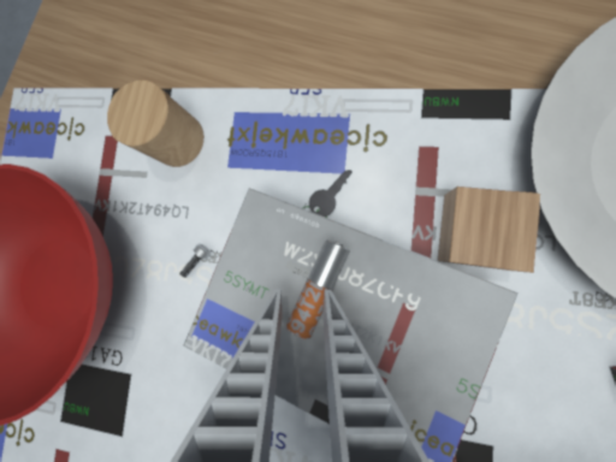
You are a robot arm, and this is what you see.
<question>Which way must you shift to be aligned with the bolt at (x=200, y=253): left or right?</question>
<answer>Left, judging by the image.</answer>
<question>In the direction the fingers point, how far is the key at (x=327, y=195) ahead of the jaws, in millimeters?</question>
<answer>The key at (x=327, y=195): 69 millimeters.</answer>
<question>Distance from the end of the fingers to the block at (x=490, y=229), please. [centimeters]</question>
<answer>Something like 11 centimeters.</answer>
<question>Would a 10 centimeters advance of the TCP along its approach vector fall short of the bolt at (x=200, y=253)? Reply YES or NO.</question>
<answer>NO</answer>
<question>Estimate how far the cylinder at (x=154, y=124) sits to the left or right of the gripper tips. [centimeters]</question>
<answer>Estimate: 9 centimeters to the left.</answer>
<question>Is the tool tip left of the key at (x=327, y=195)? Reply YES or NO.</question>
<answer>YES</answer>
